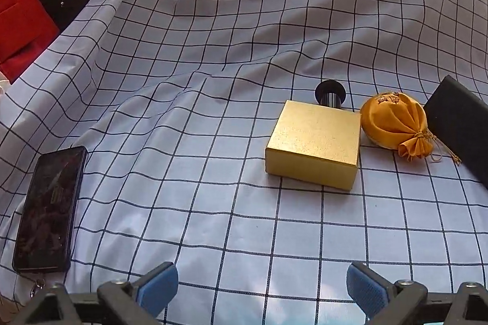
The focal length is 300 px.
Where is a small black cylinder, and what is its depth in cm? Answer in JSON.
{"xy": [330, 93], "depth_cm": 35.0}
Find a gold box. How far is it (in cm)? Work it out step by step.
Pixel: (315, 145)
Opposite edges: (271, 134), (359, 153)
Size in pixels = √((359 - 271)² + (153 - 134)²) = 90 px
Actual size ≈ 8.7 cm
Distance = focal length · actual size / size in pixels = 300 · 8.7 / 90 = 29.0 cm
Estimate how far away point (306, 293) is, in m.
0.233
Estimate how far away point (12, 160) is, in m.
0.284
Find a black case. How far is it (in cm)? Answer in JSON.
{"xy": [484, 141], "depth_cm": 28.1}
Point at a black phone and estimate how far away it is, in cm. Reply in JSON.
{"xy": [49, 211], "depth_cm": 27.3}
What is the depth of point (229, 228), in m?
0.268
